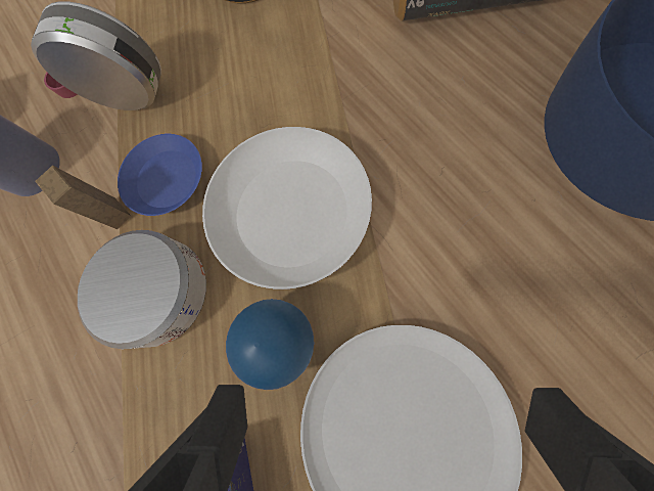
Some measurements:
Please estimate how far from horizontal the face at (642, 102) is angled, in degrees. 0°.
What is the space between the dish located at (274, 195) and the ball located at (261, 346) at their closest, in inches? 0.3 in.
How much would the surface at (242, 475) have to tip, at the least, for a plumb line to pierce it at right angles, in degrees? 90°.
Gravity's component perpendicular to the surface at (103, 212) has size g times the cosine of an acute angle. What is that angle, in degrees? 90°.
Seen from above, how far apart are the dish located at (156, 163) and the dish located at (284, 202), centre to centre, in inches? 4.6 in.
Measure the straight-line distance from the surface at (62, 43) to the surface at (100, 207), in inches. 4.6 in.
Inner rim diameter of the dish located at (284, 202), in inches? 5.0 in.
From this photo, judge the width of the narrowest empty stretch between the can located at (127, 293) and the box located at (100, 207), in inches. 1.1 in.
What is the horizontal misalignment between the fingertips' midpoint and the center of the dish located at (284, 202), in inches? 5.2 in.
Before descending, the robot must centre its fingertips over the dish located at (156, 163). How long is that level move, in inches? 9.1 in.
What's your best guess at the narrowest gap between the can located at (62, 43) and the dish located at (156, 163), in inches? 1.3 in.
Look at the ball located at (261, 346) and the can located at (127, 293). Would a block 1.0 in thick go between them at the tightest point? Yep.
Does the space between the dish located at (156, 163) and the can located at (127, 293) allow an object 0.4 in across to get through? Yep.
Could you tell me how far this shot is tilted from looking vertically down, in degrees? 16°.
